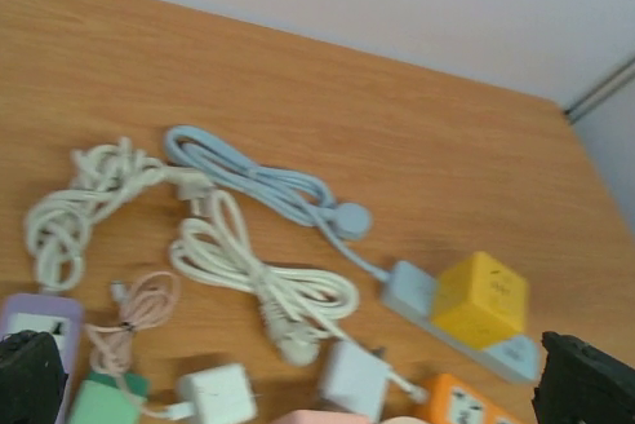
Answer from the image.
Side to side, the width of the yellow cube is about 8.5 centimetres.
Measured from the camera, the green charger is 31.9 centimetres away.
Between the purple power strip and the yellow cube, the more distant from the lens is the yellow cube.
